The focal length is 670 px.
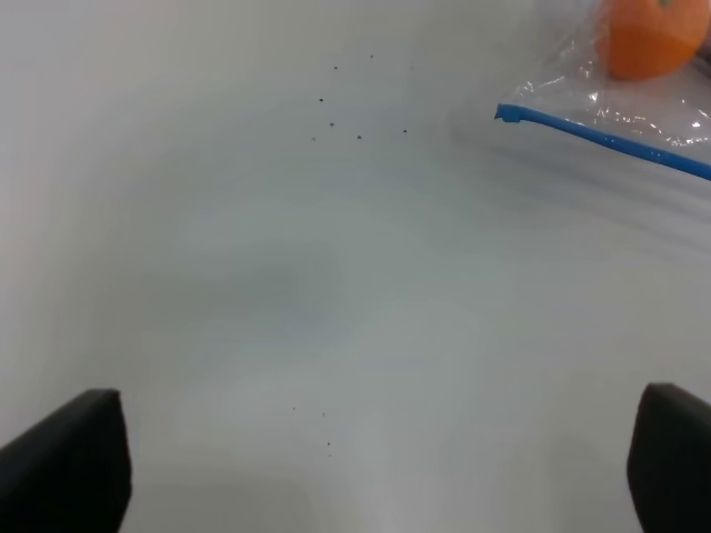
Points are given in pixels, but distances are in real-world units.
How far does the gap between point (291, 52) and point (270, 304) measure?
0.794 ft

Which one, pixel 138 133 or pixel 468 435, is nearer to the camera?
pixel 468 435

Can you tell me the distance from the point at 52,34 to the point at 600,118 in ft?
1.44

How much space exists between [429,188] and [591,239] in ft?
0.36

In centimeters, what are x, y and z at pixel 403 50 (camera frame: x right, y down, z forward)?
(3.4, -17.8, 54.6)

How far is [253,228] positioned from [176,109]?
0.435 feet

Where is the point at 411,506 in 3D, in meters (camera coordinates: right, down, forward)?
(0.024, 0.115, 0.328)

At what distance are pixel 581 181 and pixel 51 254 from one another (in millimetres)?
348

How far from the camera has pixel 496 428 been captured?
35.2 centimetres

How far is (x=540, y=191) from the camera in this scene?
1.490 feet

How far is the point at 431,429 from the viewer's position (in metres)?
0.35

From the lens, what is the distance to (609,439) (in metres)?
0.35

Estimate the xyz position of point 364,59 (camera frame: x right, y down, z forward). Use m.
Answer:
(0.003, -0.168, 0.539)

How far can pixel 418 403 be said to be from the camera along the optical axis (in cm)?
36.1

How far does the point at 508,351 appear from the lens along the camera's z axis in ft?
1.25

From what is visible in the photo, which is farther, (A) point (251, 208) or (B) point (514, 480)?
(A) point (251, 208)

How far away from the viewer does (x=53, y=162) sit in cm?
47.1

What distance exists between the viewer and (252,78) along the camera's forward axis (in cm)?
52.5

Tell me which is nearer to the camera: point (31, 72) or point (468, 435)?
point (468, 435)

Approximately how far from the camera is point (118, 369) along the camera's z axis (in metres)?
0.38

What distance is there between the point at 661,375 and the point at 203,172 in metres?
0.31
